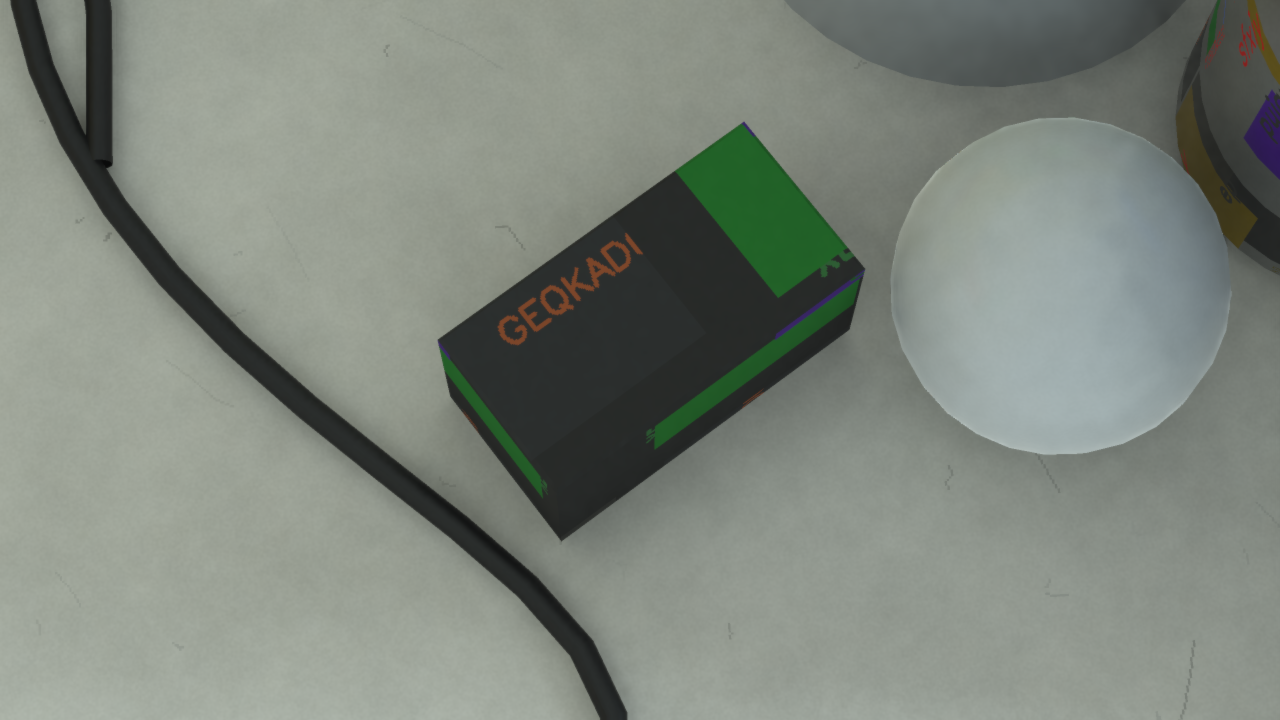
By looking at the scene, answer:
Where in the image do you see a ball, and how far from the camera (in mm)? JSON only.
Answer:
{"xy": [1060, 286], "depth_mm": 514}

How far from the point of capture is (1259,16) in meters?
0.51

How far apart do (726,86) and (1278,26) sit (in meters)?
0.13

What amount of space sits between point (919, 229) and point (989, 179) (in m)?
0.02

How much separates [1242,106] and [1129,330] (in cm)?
5.4

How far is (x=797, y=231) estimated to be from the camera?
1.776 ft

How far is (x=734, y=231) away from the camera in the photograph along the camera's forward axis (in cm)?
54.1

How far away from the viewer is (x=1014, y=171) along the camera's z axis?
52.4 centimetres

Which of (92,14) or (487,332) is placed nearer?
(487,332)

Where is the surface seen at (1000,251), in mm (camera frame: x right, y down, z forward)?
(68, -20, 518)

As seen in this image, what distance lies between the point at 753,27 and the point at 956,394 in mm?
109

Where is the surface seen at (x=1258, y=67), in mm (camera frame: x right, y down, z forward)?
(117, -55, 520)

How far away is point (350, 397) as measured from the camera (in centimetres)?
57.5

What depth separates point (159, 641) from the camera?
1.837 feet

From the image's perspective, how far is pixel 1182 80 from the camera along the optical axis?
1.918 feet

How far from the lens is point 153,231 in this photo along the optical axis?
585mm
